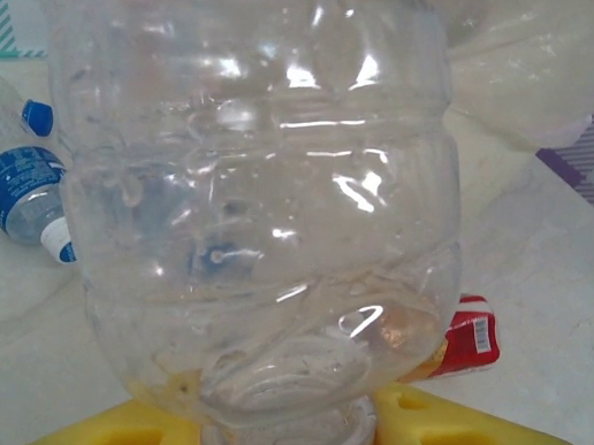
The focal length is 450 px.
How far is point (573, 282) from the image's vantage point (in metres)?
0.504

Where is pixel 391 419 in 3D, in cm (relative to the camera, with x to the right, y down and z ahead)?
(1.5, 3.2, 7.2)

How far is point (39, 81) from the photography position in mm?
494

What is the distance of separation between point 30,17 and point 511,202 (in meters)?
0.624

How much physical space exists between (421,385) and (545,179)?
42.4 cm

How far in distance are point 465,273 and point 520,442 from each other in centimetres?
42.6

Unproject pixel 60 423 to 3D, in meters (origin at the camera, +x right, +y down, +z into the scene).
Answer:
(-0.148, 0.126, 0.274)

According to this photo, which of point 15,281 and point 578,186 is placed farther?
point 578,186

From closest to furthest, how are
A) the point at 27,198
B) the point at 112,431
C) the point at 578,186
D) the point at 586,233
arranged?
the point at 112,431
the point at 27,198
the point at 586,233
the point at 578,186

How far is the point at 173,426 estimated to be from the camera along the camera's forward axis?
0.069m

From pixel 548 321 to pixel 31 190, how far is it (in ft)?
1.564

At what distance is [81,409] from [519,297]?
16.22 inches

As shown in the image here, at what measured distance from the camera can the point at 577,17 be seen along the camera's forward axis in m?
0.130

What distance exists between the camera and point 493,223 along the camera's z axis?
53.9cm

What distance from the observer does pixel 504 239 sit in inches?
20.59

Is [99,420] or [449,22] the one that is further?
[449,22]

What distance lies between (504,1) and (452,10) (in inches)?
0.53

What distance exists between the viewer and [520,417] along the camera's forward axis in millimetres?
367

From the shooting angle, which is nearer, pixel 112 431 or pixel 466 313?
pixel 112 431

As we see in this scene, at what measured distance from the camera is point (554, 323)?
451mm

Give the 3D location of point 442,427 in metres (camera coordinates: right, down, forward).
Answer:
(0.023, 0.032, 0.070)

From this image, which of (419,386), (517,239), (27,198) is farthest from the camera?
(517,239)

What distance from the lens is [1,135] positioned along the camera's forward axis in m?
0.358
